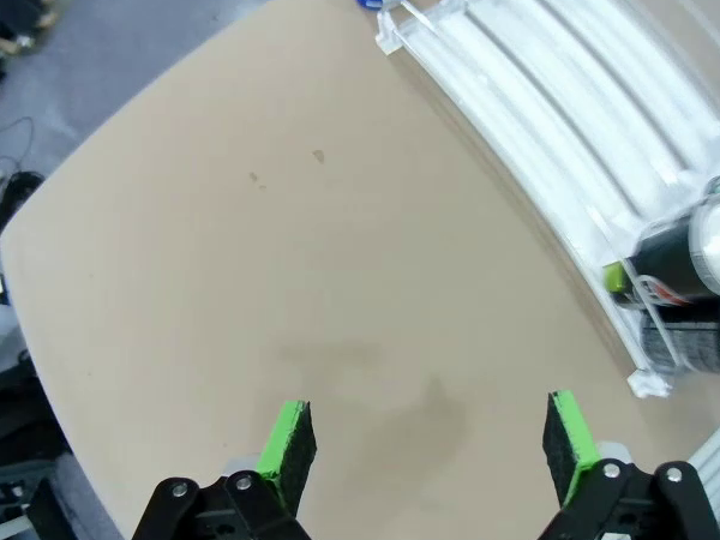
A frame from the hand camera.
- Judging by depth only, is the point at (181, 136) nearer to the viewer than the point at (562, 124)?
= No.
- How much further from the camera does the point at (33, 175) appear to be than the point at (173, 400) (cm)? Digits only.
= 112
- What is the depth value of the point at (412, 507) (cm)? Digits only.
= 31
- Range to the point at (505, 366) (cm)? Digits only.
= 31
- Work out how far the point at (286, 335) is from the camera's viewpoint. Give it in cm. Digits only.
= 34
